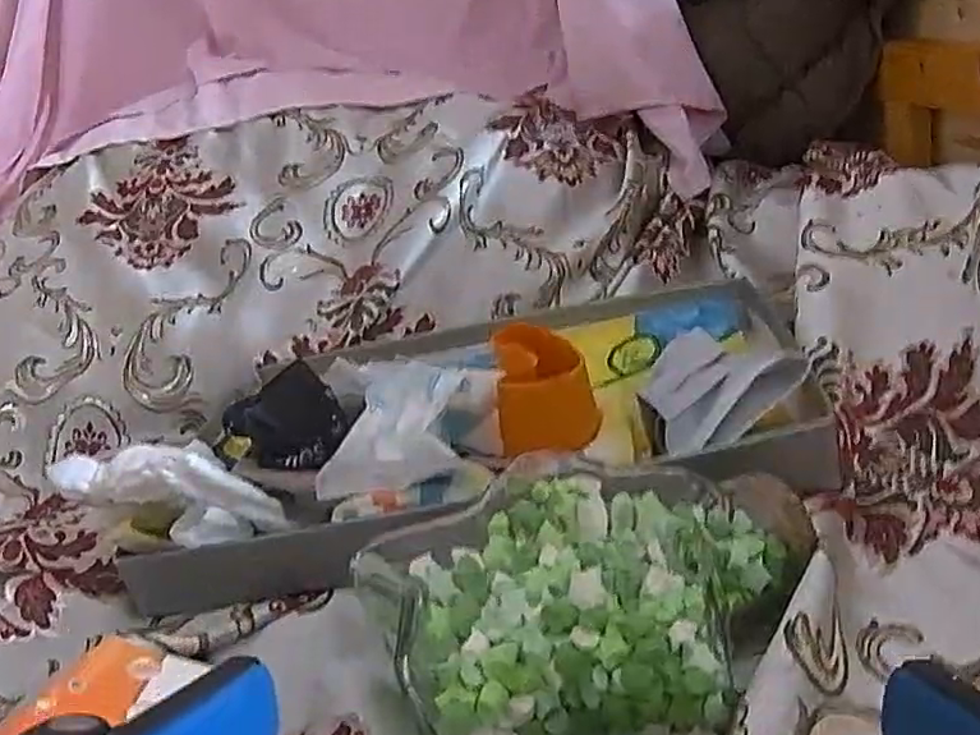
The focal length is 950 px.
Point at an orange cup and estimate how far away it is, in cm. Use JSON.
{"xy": [543, 384], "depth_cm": 42.2}
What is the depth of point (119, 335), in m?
0.65
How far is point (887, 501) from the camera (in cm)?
39.8
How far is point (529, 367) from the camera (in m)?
0.45
